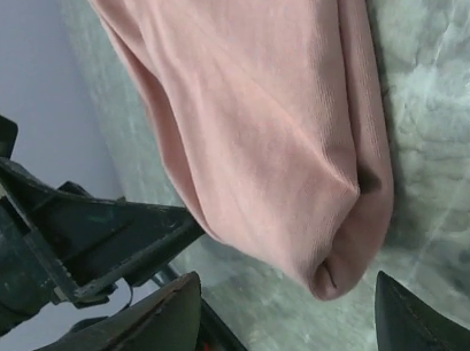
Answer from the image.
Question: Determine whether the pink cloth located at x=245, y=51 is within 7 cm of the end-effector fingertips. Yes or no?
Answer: no

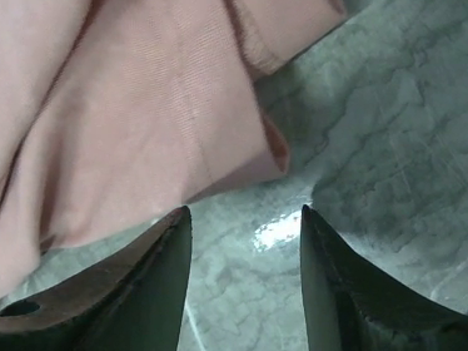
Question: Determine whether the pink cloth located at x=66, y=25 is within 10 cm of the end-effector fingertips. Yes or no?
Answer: yes

